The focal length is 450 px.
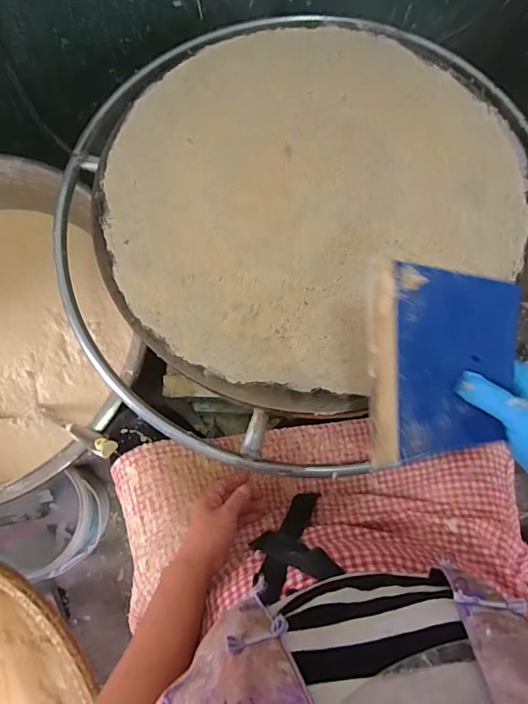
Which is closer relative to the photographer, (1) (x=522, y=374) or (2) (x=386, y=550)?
(1) (x=522, y=374)

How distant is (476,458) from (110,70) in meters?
0.989

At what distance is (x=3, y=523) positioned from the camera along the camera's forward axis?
3.004ft

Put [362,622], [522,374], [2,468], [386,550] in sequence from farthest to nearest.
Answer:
[2,468], [386,550], [522,374], [362,622]

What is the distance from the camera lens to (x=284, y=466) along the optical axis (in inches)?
21.53

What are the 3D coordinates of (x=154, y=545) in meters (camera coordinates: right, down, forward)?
(-0.136, 0.244, 0.553)

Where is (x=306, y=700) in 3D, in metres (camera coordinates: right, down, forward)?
(0.024, 0.192, 0.235)

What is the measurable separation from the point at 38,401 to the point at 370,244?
620mm

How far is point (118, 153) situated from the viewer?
2.092 ft

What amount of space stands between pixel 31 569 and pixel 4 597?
0.344m

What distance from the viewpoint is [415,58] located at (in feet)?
2.252

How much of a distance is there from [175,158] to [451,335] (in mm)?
454

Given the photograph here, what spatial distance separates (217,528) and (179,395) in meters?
0.304

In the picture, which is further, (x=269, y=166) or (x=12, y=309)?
(x=12, y=309)

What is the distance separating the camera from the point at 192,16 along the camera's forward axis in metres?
0.875

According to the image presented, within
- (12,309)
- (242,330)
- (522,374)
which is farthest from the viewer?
(12,309)

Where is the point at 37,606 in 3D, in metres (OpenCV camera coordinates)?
(-0.301, 0.342, 0.591)

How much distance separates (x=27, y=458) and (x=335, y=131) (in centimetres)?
71.1

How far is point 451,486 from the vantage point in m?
0.566

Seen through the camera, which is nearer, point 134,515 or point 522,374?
point 522,374

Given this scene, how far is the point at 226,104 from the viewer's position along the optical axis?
664mm

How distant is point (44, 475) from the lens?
0.678m

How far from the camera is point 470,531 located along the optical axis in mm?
509
